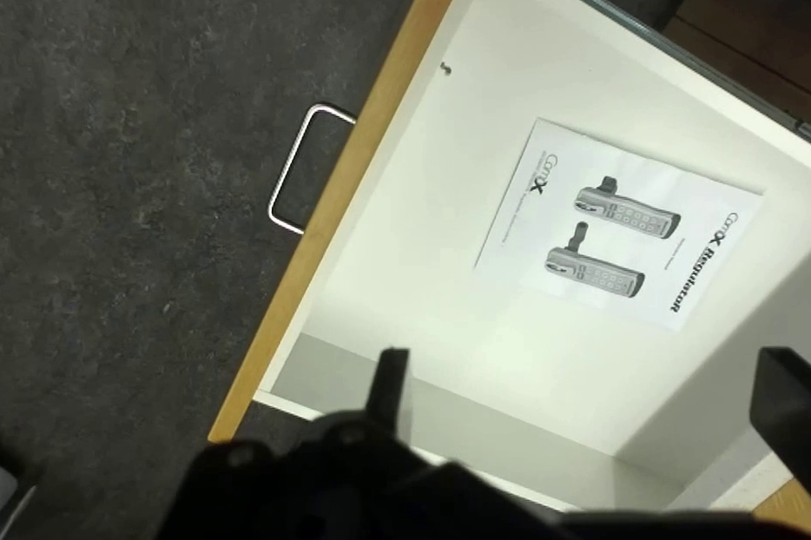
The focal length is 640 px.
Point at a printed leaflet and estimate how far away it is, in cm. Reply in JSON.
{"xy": [619, 227], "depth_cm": 52.2}
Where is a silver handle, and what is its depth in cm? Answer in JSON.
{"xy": [285, 172], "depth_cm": 125.1}
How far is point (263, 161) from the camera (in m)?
1.28
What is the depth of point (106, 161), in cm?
127.9
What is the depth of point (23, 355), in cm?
152.4
